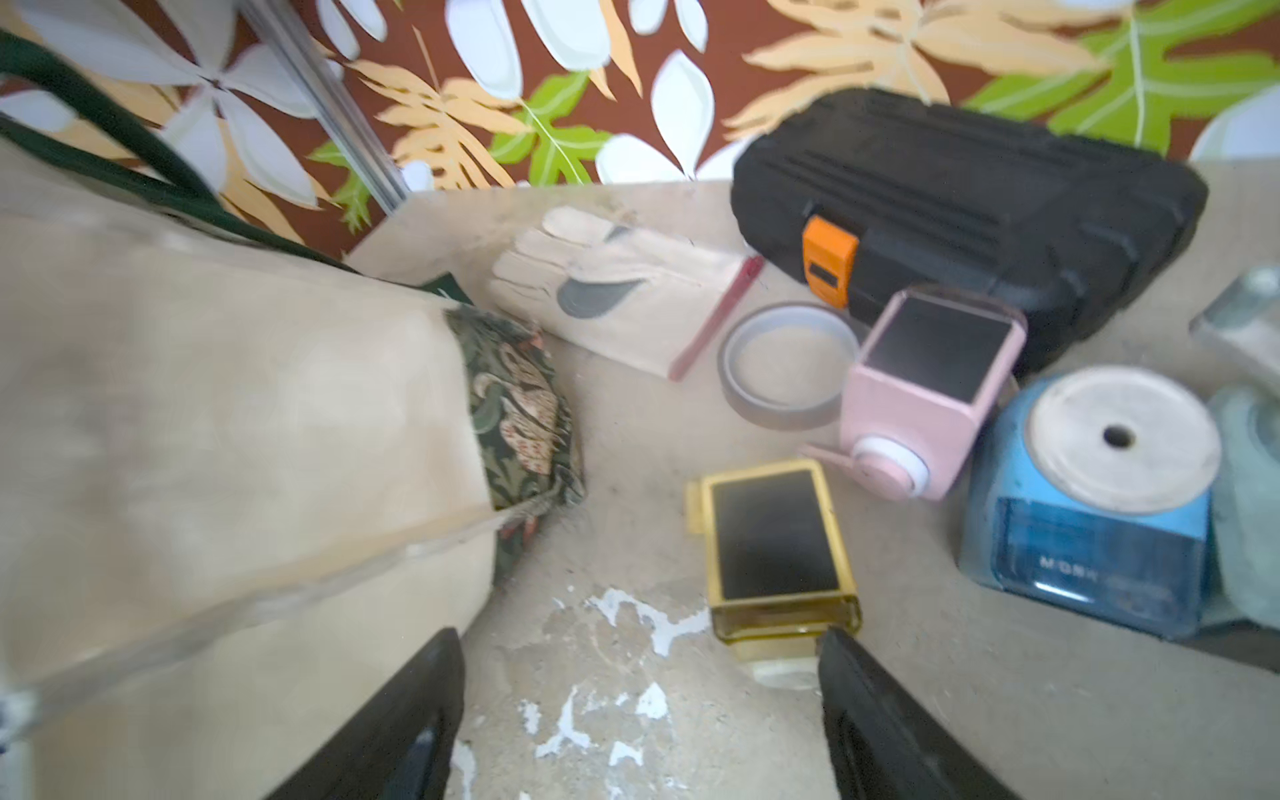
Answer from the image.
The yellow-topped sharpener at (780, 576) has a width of 4.7 centimeters.
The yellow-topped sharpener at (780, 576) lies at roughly 15.1 centimeters from the camera.
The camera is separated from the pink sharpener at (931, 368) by 18.6 centimeters.
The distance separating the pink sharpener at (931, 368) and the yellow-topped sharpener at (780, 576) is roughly 10.6 centimeters.
